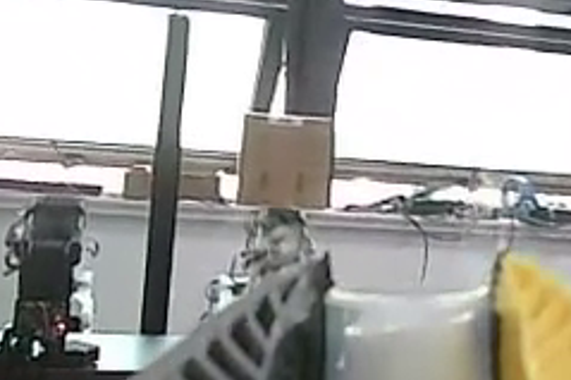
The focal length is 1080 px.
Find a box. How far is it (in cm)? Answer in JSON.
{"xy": [287, 151], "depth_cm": 219.5}
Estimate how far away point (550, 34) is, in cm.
257.1
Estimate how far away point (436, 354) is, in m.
0.12
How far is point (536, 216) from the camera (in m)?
2.35
